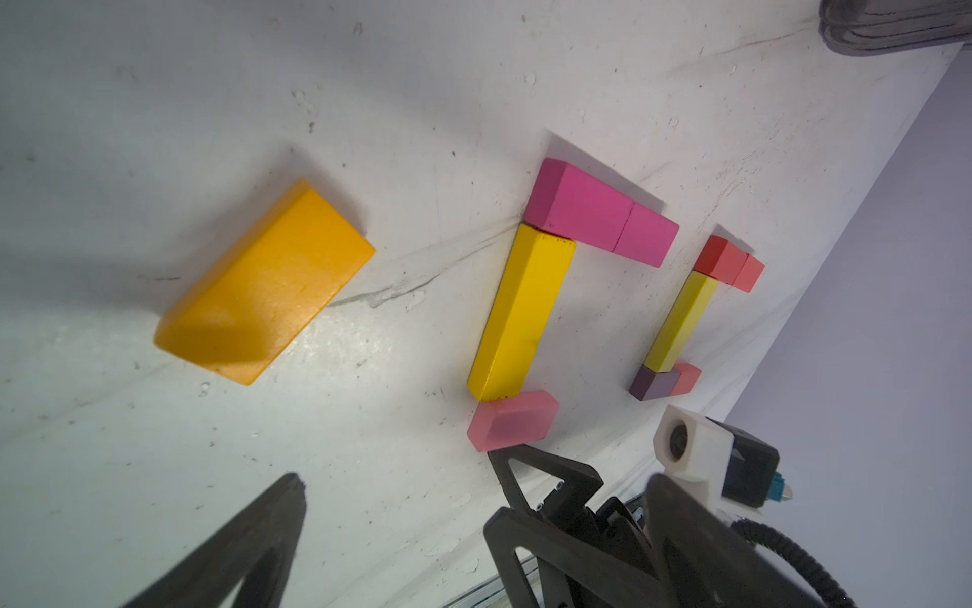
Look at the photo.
Question: How far away does the orange block sit from the point where this was shot?
1) 154 millimetres 2) 232 millimetres 3) 68 millimetres 4) 102 millimetres
Answer: 4) 102 millimetres

Question: How far is the orange block laterally from where the fingertips are?
1) 64 millimetres right 2) 64 millimetres left
Answer: 2) 64 millimetres left

Question: in the cam frame, jaws up or down toward the orange block
1) down 2) up
Answer: 2) up

